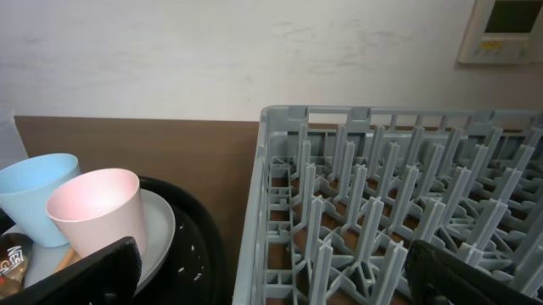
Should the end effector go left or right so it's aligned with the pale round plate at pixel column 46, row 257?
Left
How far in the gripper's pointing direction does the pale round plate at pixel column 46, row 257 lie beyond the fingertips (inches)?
5.5 in
